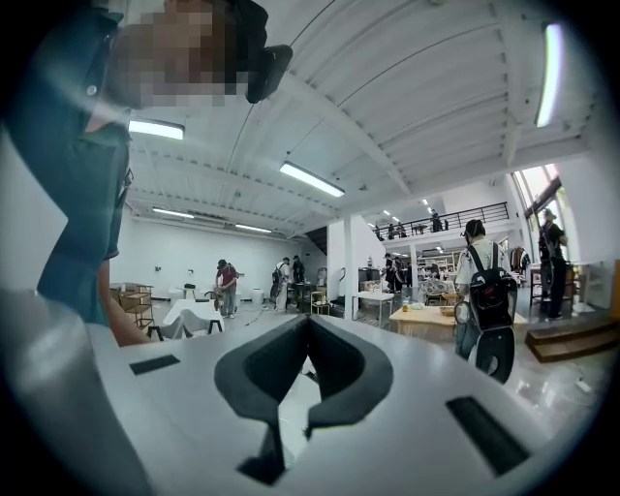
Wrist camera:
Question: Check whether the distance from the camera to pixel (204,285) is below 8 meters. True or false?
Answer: True.

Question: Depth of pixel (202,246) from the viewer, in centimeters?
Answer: 427.9 centimeters.

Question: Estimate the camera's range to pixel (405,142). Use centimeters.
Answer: 151.6 centimeters.

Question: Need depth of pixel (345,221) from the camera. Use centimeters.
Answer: 357.1 centimeters.

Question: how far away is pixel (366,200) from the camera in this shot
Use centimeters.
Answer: 313.1 centimeters.

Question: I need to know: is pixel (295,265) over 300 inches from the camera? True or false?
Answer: False.

